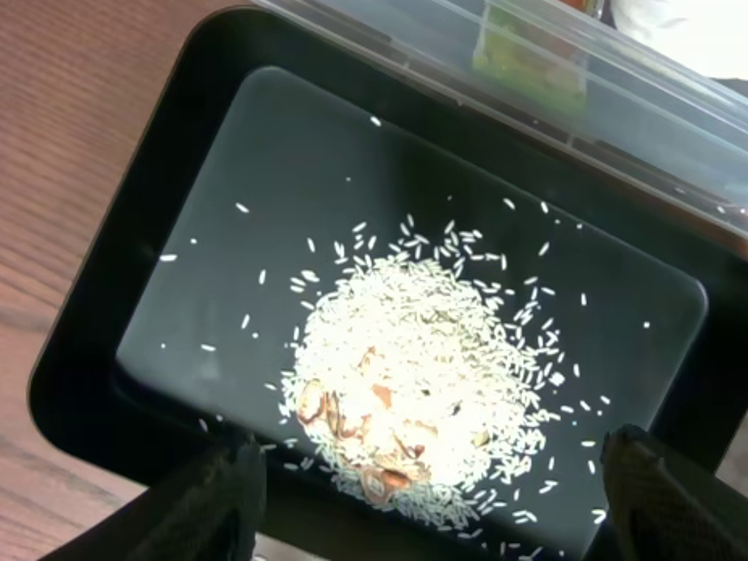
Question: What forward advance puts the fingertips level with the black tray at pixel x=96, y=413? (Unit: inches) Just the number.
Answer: 4.0

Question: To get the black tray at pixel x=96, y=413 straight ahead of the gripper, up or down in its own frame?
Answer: down

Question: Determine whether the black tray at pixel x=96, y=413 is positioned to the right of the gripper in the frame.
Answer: Nope

